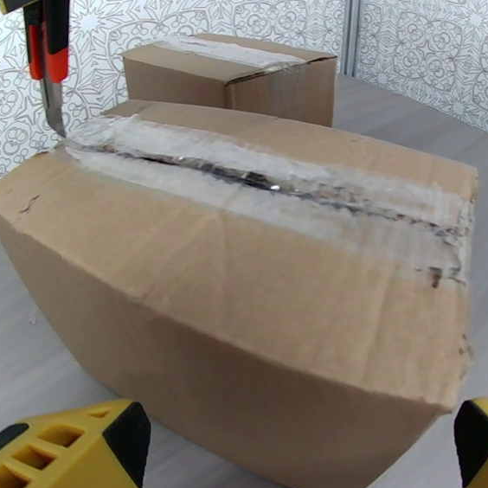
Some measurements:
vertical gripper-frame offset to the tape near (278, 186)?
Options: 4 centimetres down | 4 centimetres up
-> 4 centimetres up
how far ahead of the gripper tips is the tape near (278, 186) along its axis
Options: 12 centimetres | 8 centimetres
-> 8 centimetres
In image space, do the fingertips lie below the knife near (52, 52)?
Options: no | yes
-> yes
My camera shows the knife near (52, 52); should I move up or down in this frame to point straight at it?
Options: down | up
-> up
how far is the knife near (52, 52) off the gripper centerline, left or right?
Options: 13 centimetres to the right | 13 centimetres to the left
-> 13 centimetres to the left
